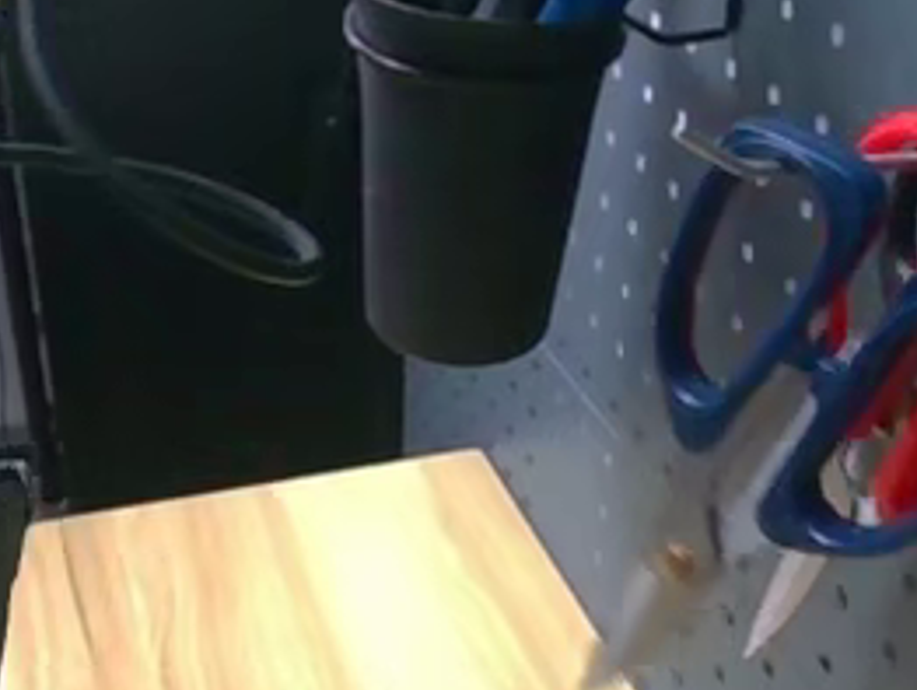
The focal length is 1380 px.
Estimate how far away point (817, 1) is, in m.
0.34
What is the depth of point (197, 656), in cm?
54.3
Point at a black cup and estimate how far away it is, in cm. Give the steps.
Location: (474, 103)
Endpoints: (365, 148), (586, 148)
Apparent span = 586 − 365 = 221 px
Real span ≈ 6.0 cm
Distance = focal length × real span / apparent span = 1380 × 6.0 / 221 = 37.5 cm
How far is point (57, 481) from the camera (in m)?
0.94
